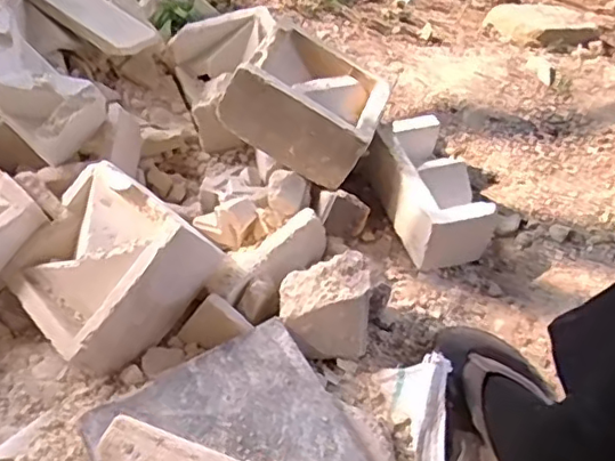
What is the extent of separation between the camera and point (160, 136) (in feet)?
3.411

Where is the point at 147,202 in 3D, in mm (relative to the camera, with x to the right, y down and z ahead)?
(-196, -34, 803)

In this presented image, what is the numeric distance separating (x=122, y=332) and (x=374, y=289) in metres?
0.302

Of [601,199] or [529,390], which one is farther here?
[601,199]

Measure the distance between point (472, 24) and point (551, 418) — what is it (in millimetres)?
1274

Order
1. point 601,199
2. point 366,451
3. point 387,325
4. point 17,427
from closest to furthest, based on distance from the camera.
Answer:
1. point 366,451
2. point 17,427
3. point 387,325
4. point 601,199

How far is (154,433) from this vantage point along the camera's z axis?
0.559 m

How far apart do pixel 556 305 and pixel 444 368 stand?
0.237 metres

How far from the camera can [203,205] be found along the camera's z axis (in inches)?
36.63

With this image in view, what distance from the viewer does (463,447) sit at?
2.317 ft

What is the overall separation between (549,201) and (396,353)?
34.7cm

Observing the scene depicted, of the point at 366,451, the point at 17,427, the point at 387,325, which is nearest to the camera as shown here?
the point at 366,451

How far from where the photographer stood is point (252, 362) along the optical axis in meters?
0.724

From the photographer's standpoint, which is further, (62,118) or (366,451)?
(62,118)

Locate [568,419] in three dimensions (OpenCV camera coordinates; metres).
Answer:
(0.234, 0.169, 0.580)

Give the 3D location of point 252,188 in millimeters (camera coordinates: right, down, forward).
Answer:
(-79, -60, 945)

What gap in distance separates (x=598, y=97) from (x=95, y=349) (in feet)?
3.068

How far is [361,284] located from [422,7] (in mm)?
1156

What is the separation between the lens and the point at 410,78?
1.149 m

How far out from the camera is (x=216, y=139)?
1.054 metres

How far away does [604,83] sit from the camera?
3.896 ft

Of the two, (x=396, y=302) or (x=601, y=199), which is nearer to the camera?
(x=396, y=302)

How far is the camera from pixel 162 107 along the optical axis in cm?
108.8
